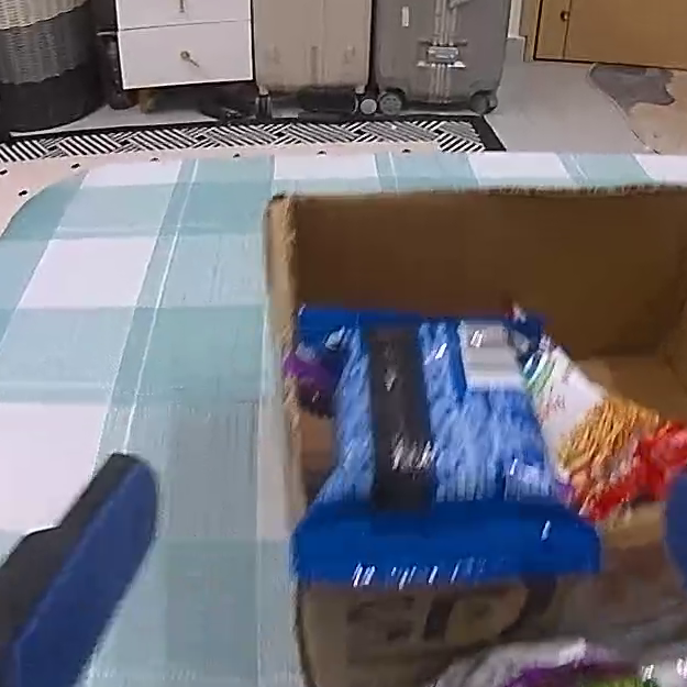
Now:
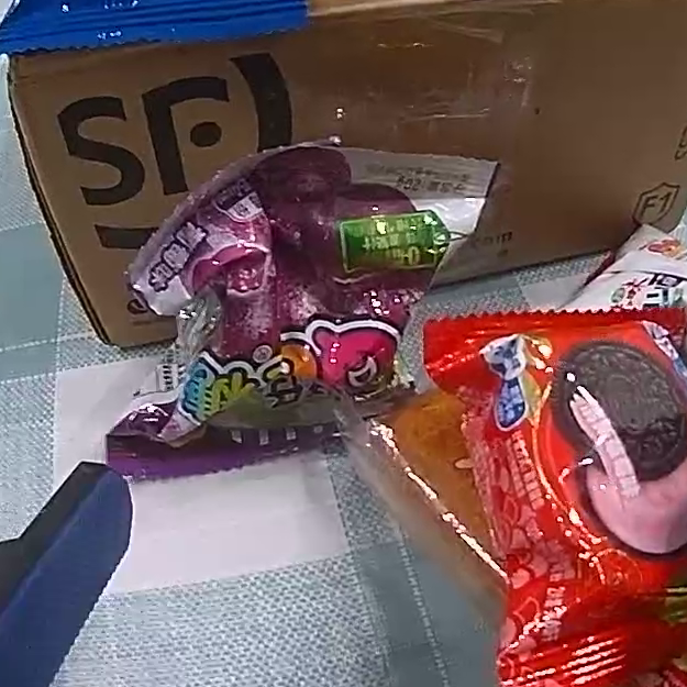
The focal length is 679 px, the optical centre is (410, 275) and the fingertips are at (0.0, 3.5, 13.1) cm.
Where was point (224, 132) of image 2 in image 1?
[494, 610]
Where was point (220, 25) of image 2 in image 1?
[514, 562]
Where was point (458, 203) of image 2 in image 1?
[673, 667]
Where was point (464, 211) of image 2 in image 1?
[675, 674]
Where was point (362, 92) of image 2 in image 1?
[615, 583]
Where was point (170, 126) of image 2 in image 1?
[448, 611]
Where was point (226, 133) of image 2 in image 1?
[495, 610]
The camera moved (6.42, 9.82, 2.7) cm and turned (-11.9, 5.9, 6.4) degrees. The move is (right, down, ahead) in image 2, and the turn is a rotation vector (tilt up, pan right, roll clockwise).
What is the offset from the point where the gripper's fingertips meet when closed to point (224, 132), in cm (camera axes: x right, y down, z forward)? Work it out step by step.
Match in image 1: (494, 610)
Lens distortion: too large to triangulate
Depth by eye ≈ 17.7 cm
Right of the camera ≈ -5.1 cm
Down from the camera ≈ -3.9 cm
From the fingertips = (right, down, depth) − fingertips = (-5.1, -3.9, 17.7) − (0.0, 3.5, 13.1) = (-5.1, -7.4, 4.6) cm
Would closing now pinch that exact spot? no
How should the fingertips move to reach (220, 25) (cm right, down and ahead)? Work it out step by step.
Match in image 1: (514, 562)
Lens distortion: too large to triangulate
Depth by eye ≈ 15.0 cm
Right of the camera ≈ -4.6 cm
Down from the camera ≈ -6.0 cm
From the fingertips = (right, down, depth) − fingertips = (-4.6, -6.0, 15.0) − (0.0, 3.5, 13.1) = (-4.6, -9.5, 1.9) cm
Would closing now pinch that exact spot? no
